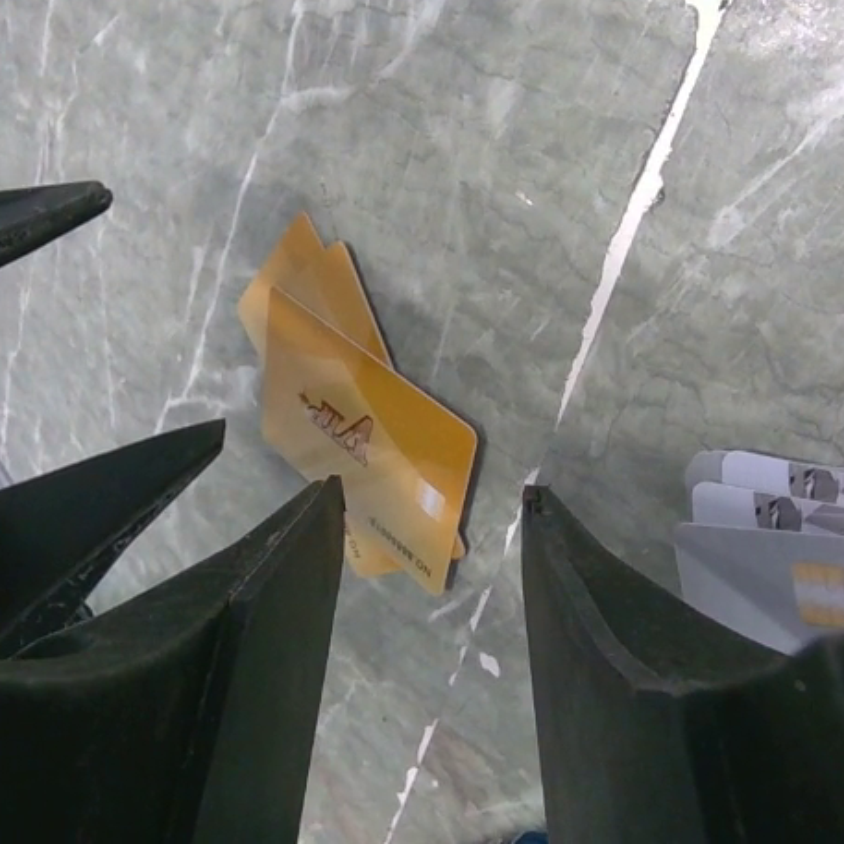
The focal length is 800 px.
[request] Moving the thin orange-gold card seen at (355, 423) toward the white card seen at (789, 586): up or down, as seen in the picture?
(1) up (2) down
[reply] (2)
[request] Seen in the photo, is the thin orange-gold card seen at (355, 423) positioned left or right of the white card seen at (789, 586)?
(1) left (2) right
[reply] (1)
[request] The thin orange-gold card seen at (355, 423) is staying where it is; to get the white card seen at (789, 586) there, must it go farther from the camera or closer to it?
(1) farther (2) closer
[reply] (1)
